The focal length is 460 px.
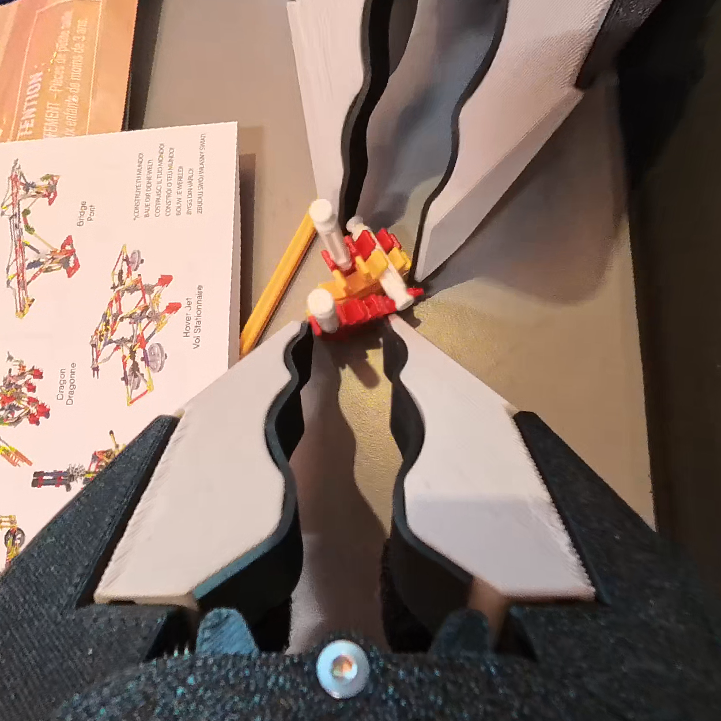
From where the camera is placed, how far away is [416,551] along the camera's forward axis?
69mm

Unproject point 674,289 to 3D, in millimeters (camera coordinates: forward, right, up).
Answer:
(132, 87, 20)

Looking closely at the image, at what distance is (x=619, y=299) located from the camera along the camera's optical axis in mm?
145

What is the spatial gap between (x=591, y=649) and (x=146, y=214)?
0.551ft

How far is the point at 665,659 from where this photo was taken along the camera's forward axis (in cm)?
5.5

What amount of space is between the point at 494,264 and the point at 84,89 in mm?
165

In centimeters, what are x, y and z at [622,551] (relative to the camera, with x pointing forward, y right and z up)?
(6.8, 3.8, -2.8)

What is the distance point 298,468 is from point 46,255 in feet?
0.376

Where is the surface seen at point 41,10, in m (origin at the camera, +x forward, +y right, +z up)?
(0.187, -0.127, 0.139)

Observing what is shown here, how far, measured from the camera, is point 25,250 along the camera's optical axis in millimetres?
162

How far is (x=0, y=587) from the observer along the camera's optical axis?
0.202 ft

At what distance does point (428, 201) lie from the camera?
0.128 meters

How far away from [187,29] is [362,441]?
18.2 centimetres

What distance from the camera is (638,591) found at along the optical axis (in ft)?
0.206

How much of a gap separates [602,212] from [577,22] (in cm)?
6.7

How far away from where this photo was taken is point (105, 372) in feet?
0.492

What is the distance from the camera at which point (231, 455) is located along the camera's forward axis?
0.084 m
